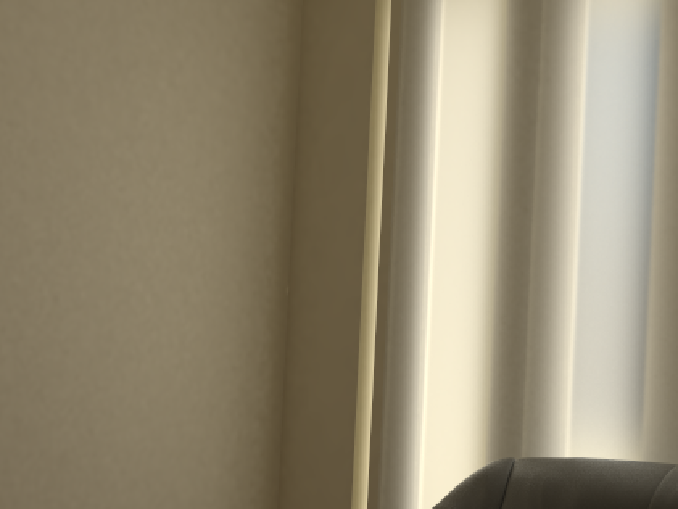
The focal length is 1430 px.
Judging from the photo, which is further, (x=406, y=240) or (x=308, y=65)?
(x=308, y=65)

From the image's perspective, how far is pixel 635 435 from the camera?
13.5 ft

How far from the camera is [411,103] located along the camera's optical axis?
475 cm

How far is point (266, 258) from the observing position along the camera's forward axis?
504cm

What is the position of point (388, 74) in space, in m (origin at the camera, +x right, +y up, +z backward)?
(0.17, 0.61, -4.85)

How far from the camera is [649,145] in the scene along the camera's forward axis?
4.12 m

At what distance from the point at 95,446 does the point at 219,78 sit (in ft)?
4.22

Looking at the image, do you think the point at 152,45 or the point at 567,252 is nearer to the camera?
the point at 567,252

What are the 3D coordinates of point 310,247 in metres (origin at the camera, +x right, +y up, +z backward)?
(-0.10, 0.03, -5.06)

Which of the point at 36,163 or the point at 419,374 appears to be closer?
the point at 36,163

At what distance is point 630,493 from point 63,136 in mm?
2003

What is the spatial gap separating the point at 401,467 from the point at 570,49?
147 cm

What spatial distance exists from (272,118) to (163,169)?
0.53 meters

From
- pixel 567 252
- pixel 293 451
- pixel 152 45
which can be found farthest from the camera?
pixel 293 451

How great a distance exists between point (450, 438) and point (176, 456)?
91 centimetres

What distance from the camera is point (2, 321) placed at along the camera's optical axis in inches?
168

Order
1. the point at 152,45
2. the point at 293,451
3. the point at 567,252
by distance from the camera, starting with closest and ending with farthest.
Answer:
1. the point at 567,252
2. the point at 152,45
3. the point at 293,451

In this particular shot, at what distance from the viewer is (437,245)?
465 cm

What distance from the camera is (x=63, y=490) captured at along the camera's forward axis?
4437mm

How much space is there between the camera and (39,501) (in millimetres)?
4373

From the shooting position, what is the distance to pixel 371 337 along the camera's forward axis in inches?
194

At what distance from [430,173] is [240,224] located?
71 cm

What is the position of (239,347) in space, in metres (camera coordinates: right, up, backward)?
(-0.34, -0.32, -4.96)
